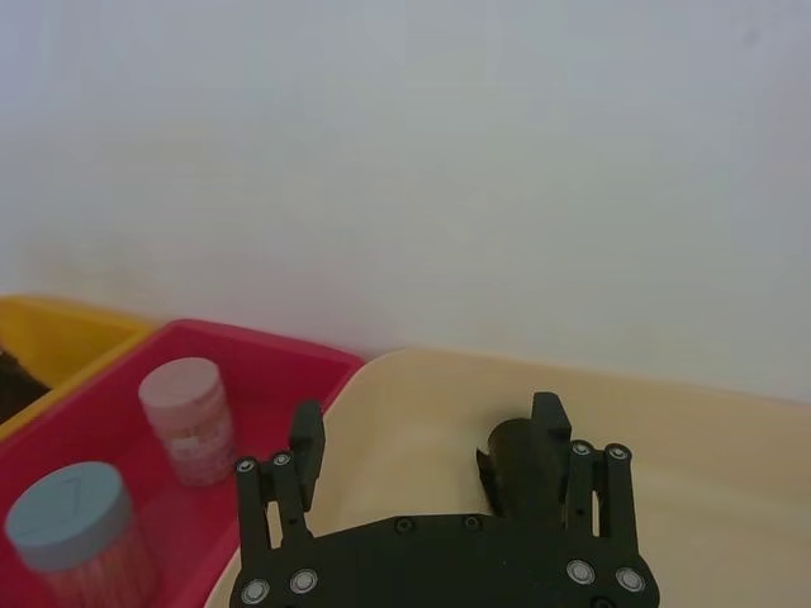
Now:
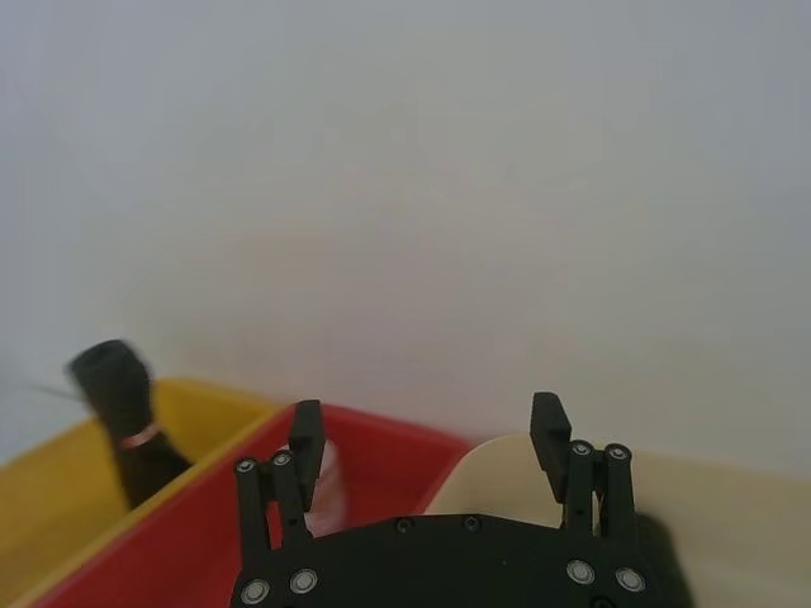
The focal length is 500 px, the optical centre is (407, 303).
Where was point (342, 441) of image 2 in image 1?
[223, 358]
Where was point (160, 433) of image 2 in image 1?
[7, 355]
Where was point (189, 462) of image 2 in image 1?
[45, 387]
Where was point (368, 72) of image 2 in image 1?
out of view
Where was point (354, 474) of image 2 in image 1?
[240, 393]
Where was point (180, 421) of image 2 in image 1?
[33, 343]
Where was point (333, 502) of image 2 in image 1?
[216, 422]
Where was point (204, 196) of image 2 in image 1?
[40, 71]
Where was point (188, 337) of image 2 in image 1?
[36, 247]
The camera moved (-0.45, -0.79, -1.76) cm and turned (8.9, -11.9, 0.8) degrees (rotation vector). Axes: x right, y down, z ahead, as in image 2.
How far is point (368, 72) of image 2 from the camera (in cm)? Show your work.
In image 1: out of view, so can't triangulate
Estimated depth: about 31.8 cm
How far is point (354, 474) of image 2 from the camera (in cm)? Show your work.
In image 1: (240, 393)
Lens distortion: small
Without the rotation = (240, 393) rotated by (-8.9, 11.9, -0.8) degrees = (347, 472)
Disparity in x = 347 - 354 = -7 px, too small to triangulate
Estimated depth: about 43.6 cm
